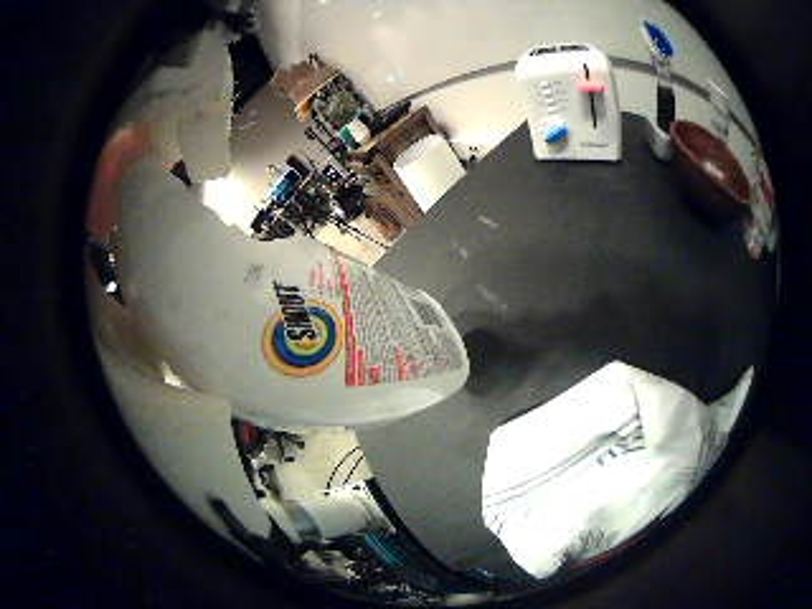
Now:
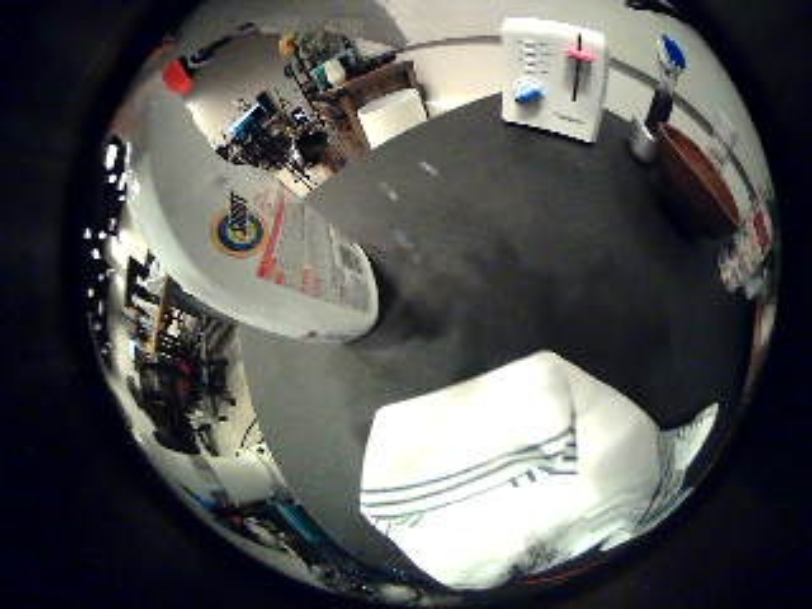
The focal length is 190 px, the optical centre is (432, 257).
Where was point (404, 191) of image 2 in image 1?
[473, 248]
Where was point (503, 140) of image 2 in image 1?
[544, 179]
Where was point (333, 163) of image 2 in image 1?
[377, 214]
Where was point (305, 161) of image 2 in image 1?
[348, 213]
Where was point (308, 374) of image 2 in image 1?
[418, 414]
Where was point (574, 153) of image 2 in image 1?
[606, 174]
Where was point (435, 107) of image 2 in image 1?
[459, 145]
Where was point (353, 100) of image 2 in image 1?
[385, 156]
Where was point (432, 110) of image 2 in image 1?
[458, 148]
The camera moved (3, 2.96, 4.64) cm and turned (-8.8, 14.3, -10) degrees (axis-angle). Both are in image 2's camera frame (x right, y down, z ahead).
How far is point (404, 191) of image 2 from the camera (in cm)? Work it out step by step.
Match in image 1: (473, 248)
Lens distortion: small
Corrected for the turn = (473, 248) rotated by (8.8, -14.3, 10) degrees = (429, 222)
Parallax in y = 222 − 191 = 31 px
Pixels from centre = 222 − 257 = -35 px
Depth = (focal length × move down − pixels from centre × move ahead) ÷ parallax = (190 × 2.96 − (-35) × 4.64) ÷ 31 = (562.4 − (-162.4)) ÷ 31 = 724.8 ÷ 31 = 23.4 cm
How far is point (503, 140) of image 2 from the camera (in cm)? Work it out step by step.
Match in image 1: (544, 179)
Lens distortion: too large to triangulate
Depth by eye ≈ 25.1 cm
